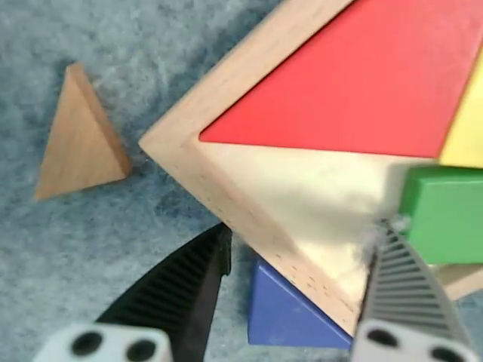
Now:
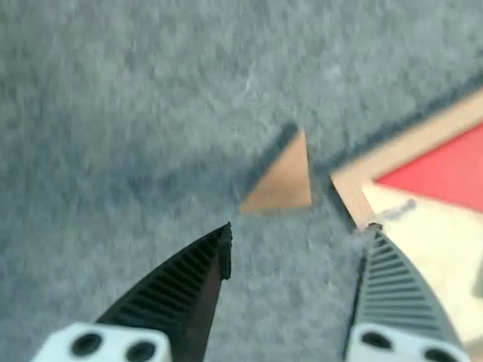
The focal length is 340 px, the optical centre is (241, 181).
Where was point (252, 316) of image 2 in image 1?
hidden
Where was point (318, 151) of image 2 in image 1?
[121, 94]
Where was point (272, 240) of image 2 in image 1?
[108, 223]
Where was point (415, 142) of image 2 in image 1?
[245, 60]
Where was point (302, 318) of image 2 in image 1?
hidden
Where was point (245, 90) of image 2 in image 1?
out of view
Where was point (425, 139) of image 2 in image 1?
[258, 53]
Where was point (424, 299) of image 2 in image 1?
on the gripper
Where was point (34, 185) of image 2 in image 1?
out of view
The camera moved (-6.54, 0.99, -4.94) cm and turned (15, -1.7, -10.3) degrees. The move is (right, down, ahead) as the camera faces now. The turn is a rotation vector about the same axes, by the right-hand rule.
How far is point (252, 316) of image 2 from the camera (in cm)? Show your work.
Same point in image 1: hidden, so can't triangulate
Estimated depth ≈ 18.1 cm
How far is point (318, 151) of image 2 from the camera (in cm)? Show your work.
Same point in image 1: (121, 94)
Lens distortion: small
Corrected for the turn = (121, 94) rotated by (-15, 1.7, 10.3) degrees = (145, 167)
Shift in x = 145 − 318 = -173 px
Pixels from centre = 145 − 241 = -96 px
Depth = (focal length × move right − pixels from centre × move ahead) ÷ shift = (340 × (-6.54) − (-96) × (-4.94)) ÷ (-173) = (-2223.6 − 474.24) ÷ (-173) = -2697.84 ÷ (-173) = 15.6 cm
